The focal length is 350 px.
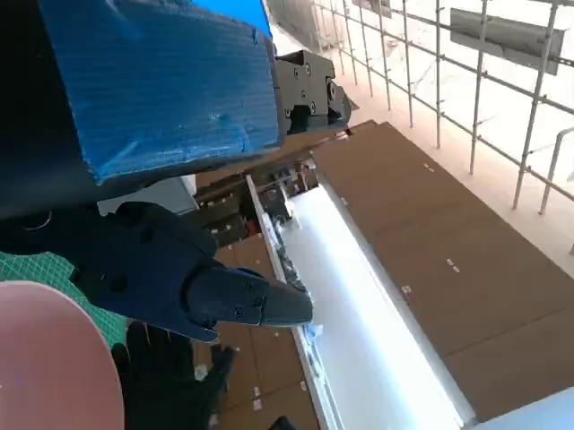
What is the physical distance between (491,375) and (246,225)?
2.210 metres

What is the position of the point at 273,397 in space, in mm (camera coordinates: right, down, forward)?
(-68, 1051, 2038)

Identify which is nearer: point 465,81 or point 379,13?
point 465,81

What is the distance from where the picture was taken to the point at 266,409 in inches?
78.50

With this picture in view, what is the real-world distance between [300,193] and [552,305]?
2428 mm

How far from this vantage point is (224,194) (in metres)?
3.709

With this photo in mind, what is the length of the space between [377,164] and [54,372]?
10.392 ft

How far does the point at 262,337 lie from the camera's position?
2349mm

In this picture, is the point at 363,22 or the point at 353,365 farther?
the point at 363,22

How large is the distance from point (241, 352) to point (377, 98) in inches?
141.34

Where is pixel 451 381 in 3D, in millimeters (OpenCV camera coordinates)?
(864, 855, 1815)

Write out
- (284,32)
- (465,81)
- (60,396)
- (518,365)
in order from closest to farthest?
(60,396) → (518,365) → (465,81) → (284,32)

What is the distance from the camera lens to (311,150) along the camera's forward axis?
3.741 metres

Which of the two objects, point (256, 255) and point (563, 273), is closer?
point (563, 273)

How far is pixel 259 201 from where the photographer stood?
11.805ft

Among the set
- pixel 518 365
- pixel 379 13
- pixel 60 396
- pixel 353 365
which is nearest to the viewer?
pixel 60 396

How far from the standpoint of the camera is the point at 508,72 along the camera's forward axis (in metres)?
2.657

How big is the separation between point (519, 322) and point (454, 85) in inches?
90.73

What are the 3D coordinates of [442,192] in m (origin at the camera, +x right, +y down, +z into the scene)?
(1.229, -0.197, 2.745)

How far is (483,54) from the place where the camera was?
2804 millimetres

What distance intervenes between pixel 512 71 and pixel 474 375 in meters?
2.228

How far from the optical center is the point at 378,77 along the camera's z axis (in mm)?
4493

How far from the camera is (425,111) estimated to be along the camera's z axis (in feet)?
12.391
